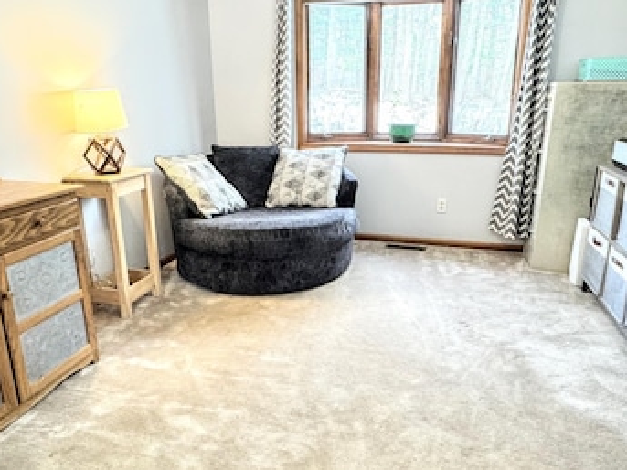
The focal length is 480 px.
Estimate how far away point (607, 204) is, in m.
2.719
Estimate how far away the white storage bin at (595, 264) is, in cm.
285.4
